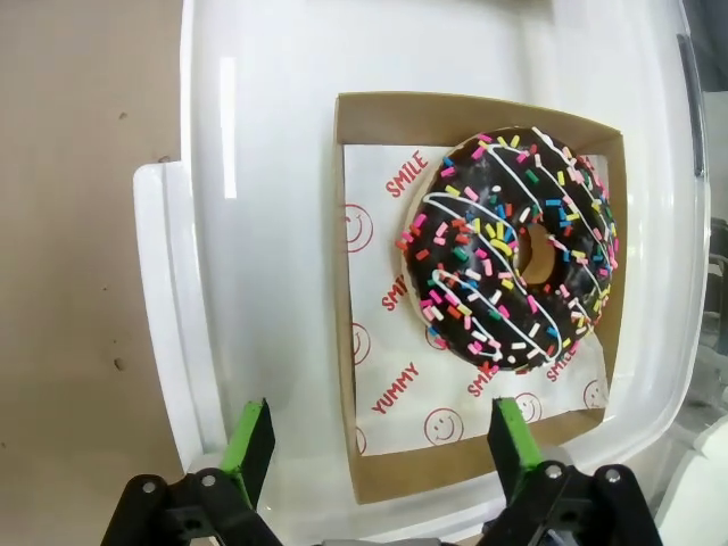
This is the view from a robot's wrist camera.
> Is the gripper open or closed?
The gripper is open, with its two fingers apart.
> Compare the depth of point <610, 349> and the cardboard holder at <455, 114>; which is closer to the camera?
The cardboard holder at <455, 114>.
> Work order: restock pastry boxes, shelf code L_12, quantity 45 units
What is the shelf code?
L_12
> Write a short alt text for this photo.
A robot gripper reaches toward a chocolate-frosted donut with colorful sprinkles in a cardboard box.
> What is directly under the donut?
Printed white paper
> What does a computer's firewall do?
Filters network traffic
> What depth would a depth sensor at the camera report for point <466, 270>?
Approximately 5.5 in.
